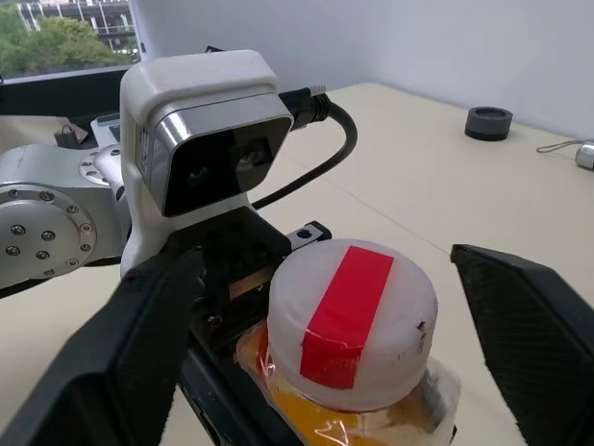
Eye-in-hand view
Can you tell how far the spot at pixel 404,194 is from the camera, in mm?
about 469 mm
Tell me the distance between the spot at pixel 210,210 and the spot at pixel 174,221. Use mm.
about 15 mm
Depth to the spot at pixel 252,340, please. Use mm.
about 126 mm
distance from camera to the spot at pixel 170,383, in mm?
about 73 mm
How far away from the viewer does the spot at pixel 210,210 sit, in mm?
about 155 mm
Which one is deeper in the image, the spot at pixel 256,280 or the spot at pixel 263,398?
the spot at pixel 256,280
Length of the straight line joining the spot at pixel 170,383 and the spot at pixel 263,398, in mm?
about 30 mm
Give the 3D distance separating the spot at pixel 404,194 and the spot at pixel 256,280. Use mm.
about 365 mm
